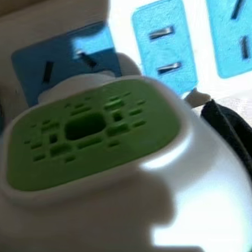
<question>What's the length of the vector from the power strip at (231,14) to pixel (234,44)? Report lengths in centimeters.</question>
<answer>1.2 cm.</answer>
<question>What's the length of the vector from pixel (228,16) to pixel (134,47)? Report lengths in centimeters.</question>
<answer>3.8 cm.</answer>
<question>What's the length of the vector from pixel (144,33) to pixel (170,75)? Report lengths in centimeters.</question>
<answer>2.1 cm.</answer>
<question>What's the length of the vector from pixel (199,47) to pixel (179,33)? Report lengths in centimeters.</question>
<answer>1.1 cm.</answer>
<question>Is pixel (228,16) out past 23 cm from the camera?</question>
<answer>No.</answer>
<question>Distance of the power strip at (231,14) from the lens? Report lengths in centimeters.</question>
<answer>14.8 cm.</answer>
